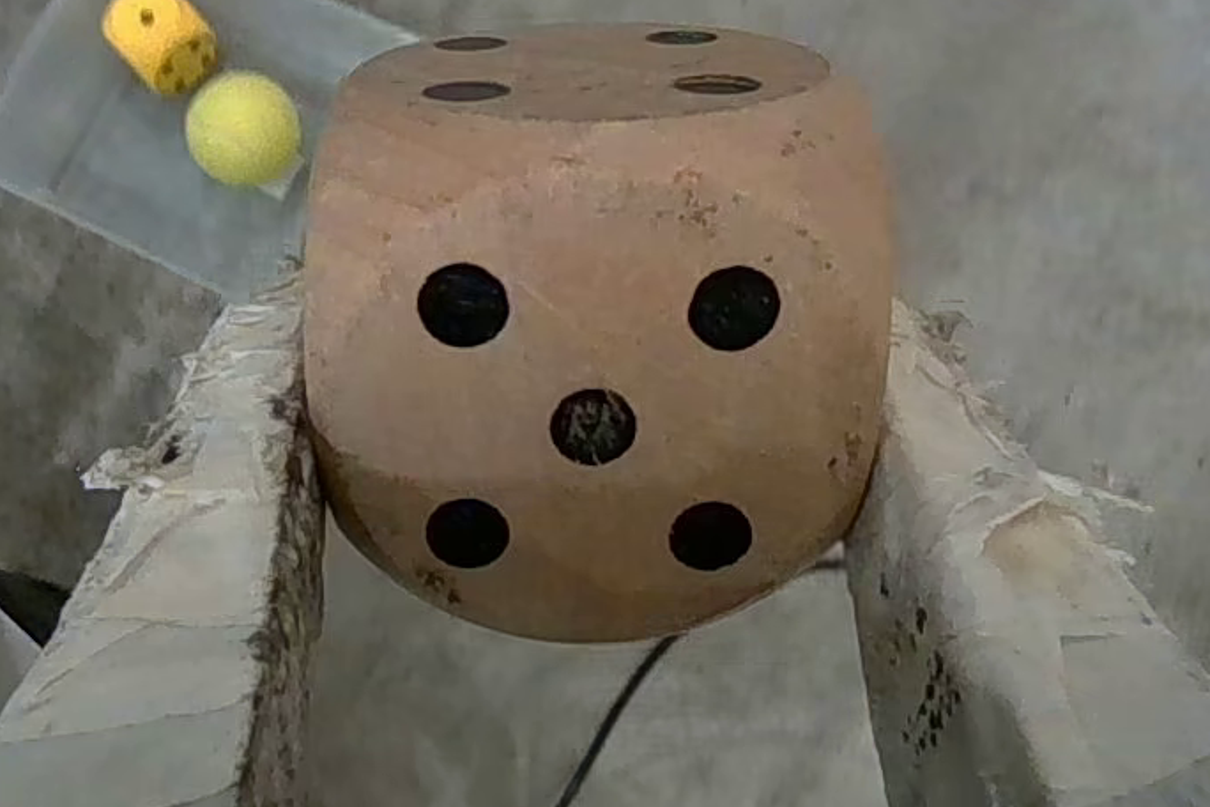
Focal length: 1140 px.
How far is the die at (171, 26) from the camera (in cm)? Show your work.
Physical size ≈ 5.1 cm
Endpoints: (129, 63), (194, 6)
Size in pixels = √((194 − 129)² + (63 − 6)²) = 86 px
Distance from the camera = focal length × physical size / size in pixels = 1140 × 5.1 / 86 = 67.6 cm
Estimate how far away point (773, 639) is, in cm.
63.6
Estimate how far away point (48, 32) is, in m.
0.719
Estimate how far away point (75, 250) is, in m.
0.704
